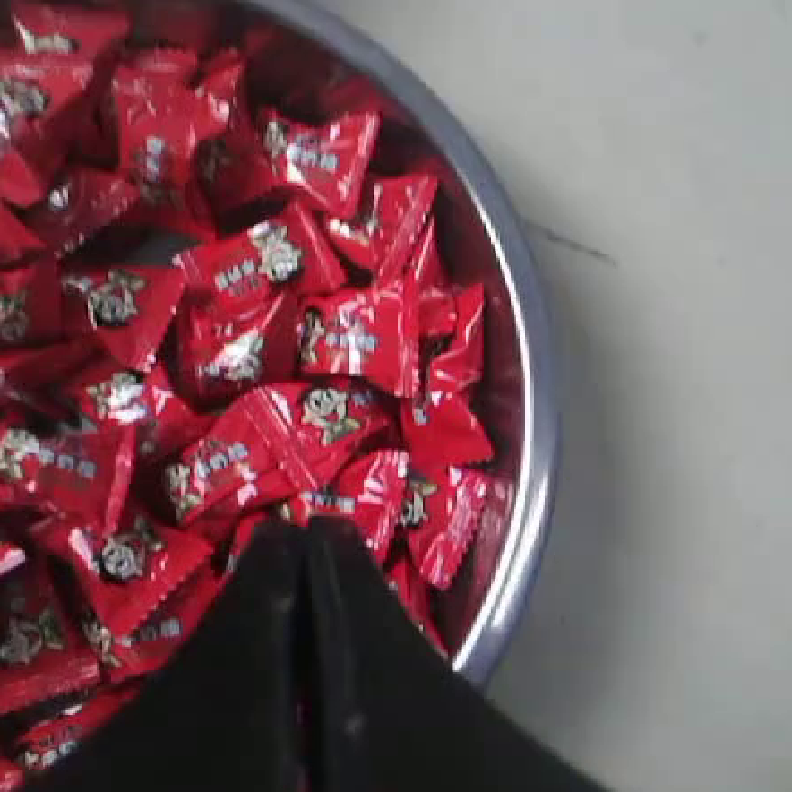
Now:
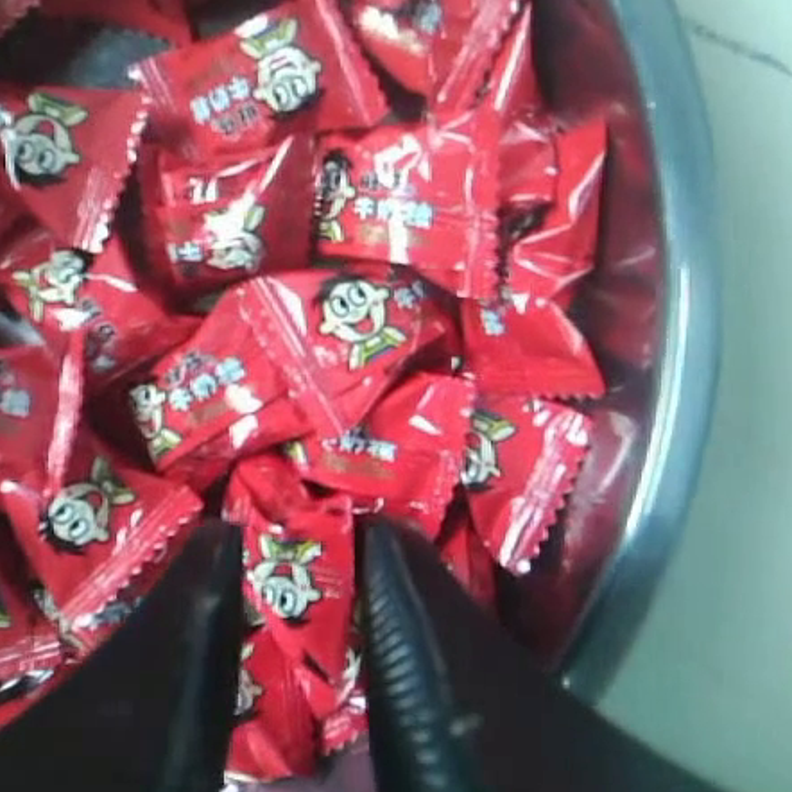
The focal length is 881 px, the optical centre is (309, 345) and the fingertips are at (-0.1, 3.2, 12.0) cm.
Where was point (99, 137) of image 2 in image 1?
[152, 297]
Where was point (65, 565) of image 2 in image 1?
[111, 594]
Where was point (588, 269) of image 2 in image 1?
[479, 376]
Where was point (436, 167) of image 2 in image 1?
[378, 314]
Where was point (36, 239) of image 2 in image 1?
[104, 364]
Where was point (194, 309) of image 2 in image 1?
[212, 412]
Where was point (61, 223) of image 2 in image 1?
[123, 352]
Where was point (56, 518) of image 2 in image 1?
[107, 558]
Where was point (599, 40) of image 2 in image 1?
[474, 236]
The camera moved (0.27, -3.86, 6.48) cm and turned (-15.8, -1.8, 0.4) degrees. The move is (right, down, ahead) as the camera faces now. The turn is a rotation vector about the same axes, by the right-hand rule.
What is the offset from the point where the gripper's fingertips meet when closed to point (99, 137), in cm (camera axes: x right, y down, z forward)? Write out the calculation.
Same point in image 1: (152, 297)
Lens distortion: small
Corrected for the turn = (152, 297) rotated by (15.8, 1.8, -0.4) degrees = (172, 45)
Shift in y = 45 − 137 = -92 px
Pixels from centre = 45 − 345 = -300 px
Depth = (focal length × move down − pixels from centre × move ahead) / shift = (881 × (-3.86) − (-300) × 6.48) / (-92) = (-3400.66 − (-1944)) / (-92) = -1456.66 / (-92) = 15.8 cm
Right of the camera = (x − centre x) × depth / focal length = (99 − 309) × 15.8 / 881 = -3.8 cm
Down from the camera = (y − centre y) × depth / focal length = (137 − 345) × 15.8 / 881 = -3.7 cm
From the fingertips = (right, down, depth) − fingertips = (-3.8, -3.7, 15.8) − (-0.1, 3.2, 12.0) = (-3.7, -6.9, 3.8) cm
If I closed now, would that point be between the fingertips? no
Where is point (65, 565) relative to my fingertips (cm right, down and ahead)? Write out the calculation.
Same point in image 1: (111, 594)
Lens distortion: small
Corrected for the turn = (111, 594) rotated by (15.8, 1.8, -0.4) degrees = (148, 345)
Shift in y = 345 − 565 = -220 px
Pixels from centre = 345 − 345 = 0 px
Depth = (focal length × move down − pixels from centre × move ahead) / shift = (881 × (-3.86) − 0 × 6.48) / (-220) = (-3400.66 − 0) / (-220) = -3400.66 / (-220) = 15.5 cm
Right of the camera = (x − centre x) × depth / focal length = (65 − 309) × 15.5 / 881 = -4.3 cm
Down from the camera = (y − centre y) × depth / focal length = (565 − 345) × 15.5 / 881 = 3.9 cm
From the fingertips = (right, down, depth) − fingertips = (-4.3, 3.9, 15.5) − (-0.1, 3.2, 12.0) = (-4.2, 0.7, 3.5) cm
If I closed now, would that point be between the fingertips? no
